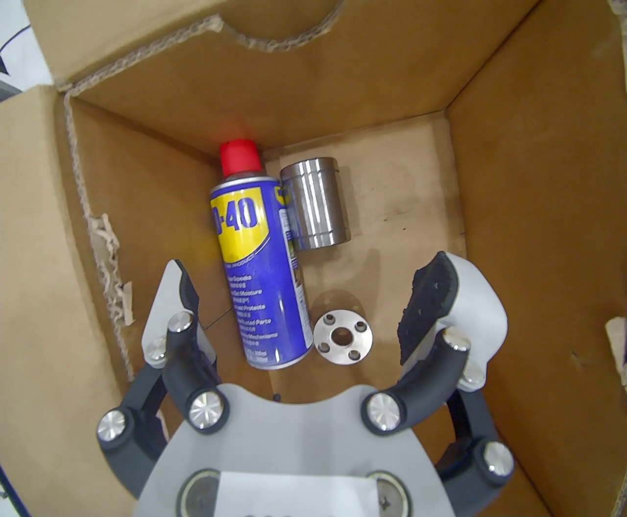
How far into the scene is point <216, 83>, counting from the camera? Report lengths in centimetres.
Close to 11.7 centimetres.
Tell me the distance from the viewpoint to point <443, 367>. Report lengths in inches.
Depth: 2.4 inches.
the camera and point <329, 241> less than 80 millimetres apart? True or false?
False
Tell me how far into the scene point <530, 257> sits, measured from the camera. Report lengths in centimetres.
12.7 centimetres or so.
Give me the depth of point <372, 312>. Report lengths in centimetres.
The camera is 23.8 centimetres from point <372, 312>.
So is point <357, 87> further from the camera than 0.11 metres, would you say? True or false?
True
